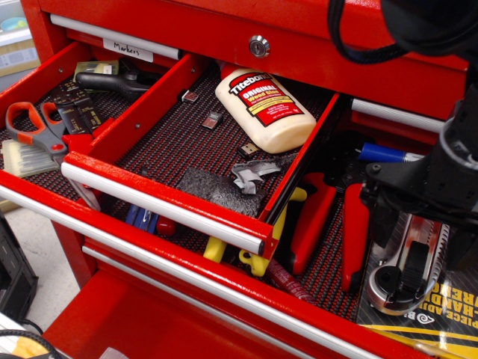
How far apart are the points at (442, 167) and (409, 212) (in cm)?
5.4
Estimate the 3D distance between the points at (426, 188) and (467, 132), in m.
0.054
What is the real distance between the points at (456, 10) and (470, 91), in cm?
10.1
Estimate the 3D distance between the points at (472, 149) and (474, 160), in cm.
0.5
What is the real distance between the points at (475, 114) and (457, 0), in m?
0.105
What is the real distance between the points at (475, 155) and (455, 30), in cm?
11.4
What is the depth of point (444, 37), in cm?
14.2
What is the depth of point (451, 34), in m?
0.140
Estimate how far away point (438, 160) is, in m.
0.267
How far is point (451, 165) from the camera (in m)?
0.245
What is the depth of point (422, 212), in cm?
29.4
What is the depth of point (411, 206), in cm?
29.3
